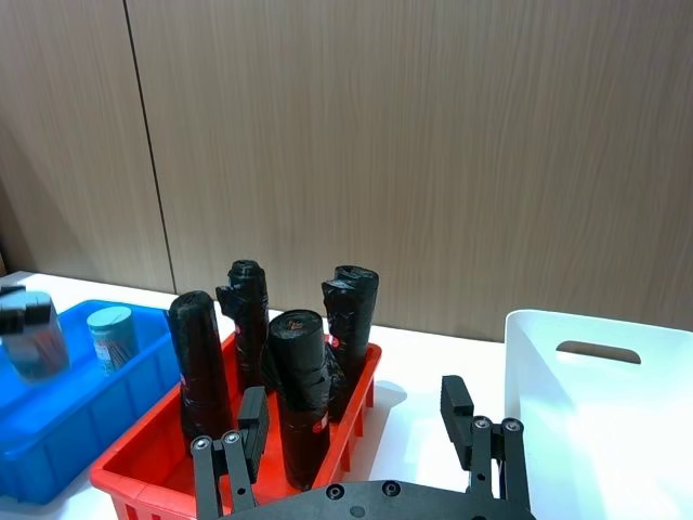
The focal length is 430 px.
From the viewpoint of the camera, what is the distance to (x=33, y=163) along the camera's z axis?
744 mm

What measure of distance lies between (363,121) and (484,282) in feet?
0.89

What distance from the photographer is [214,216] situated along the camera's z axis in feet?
2.22

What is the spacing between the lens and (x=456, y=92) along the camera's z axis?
0.51m

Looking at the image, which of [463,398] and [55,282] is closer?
[463,398]

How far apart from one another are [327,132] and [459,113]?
173mm

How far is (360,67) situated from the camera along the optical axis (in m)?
0.53

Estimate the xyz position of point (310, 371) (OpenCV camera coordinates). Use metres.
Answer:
(-0.027, 0.086, 0.333)

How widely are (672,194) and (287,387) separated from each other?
474mm

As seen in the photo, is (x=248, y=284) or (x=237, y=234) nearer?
(x=248, y=284)

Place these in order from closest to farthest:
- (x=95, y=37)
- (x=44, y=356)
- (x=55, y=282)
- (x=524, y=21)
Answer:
1. (x=44, y=356)
2. (x=524, y=21)
3. (x=95, y=37)
4. (x=55, y=282)

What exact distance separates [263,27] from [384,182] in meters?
0.26

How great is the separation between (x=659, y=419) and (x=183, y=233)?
68.2 cm

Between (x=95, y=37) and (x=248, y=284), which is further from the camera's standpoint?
(x=95, y=37)

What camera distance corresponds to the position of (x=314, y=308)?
0.68 m

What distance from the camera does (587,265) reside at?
534 millimetres

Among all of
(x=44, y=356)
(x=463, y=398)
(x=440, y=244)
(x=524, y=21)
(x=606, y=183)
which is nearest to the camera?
(x=463, y=398)

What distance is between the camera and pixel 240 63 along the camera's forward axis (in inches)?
22.78

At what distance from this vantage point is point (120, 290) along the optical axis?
30.35 inches

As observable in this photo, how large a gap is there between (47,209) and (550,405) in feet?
2.85

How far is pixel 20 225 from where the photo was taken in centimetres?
80.9

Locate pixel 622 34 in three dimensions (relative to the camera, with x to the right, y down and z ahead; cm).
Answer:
(29.0, -23.7, 44.2)

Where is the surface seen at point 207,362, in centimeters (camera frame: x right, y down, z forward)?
(-12.2, 9.1, 37.8)
